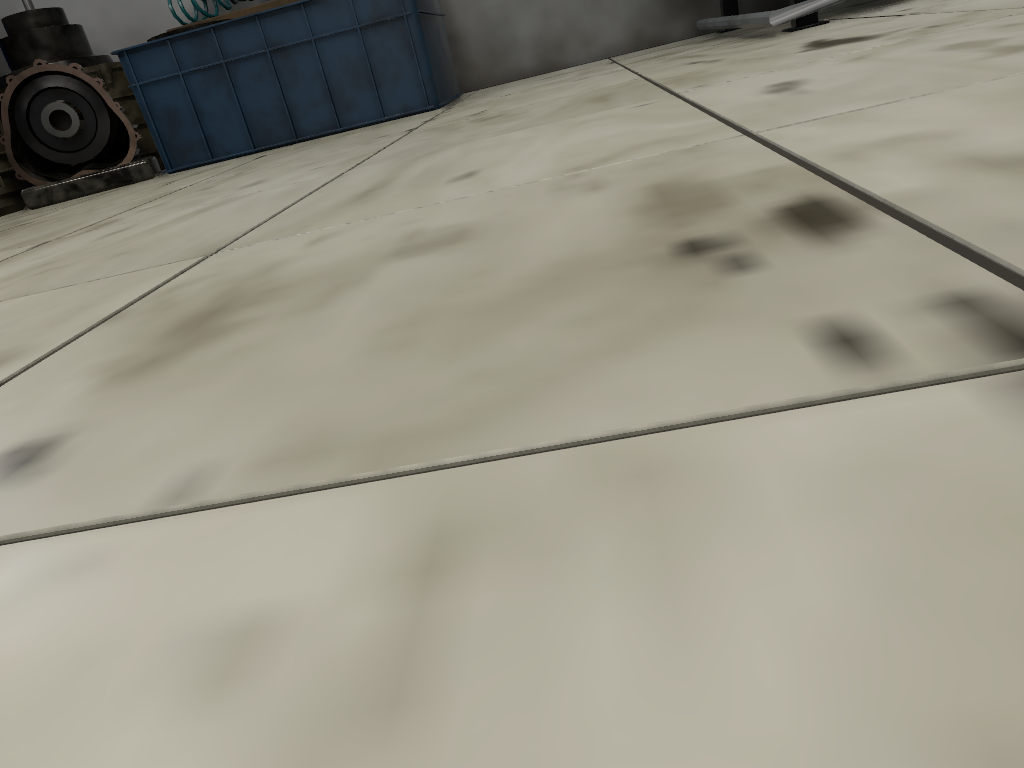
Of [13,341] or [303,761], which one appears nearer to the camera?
[303,761]

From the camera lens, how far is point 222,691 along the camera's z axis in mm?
135

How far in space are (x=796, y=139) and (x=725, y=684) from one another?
439 millimetres

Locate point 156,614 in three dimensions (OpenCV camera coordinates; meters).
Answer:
(-0.073, 0.047, 0.162)

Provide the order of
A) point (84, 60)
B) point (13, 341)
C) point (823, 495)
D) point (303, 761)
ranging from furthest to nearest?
1. point (84, 60)
2. point (13, 341)
3. point (823, 495)
4. point (303, 761)

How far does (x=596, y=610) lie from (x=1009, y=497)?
0.240 ft

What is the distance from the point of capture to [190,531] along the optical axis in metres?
0.192

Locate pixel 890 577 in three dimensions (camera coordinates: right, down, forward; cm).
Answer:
(5.9, 3.0, 12.4)

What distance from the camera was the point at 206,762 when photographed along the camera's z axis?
121mm

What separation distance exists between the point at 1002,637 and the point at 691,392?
0.098m

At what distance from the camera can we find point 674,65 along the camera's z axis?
1.361 meters

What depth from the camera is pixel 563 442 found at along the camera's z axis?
0.191 m

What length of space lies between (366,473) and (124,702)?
0.076 metres

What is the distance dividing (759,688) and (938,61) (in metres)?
0.698

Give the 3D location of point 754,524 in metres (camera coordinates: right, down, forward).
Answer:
(0.044, 0.026, 0.144)

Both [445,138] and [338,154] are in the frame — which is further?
[338,154]

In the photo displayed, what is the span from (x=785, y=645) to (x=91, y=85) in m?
2.241

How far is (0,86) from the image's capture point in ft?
7.015

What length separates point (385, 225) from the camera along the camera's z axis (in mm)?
532

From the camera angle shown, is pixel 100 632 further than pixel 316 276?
No

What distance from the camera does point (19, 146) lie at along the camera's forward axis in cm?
188.2

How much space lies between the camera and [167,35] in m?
1.854

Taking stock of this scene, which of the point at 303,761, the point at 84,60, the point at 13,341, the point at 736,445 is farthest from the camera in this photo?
the point at 84,60
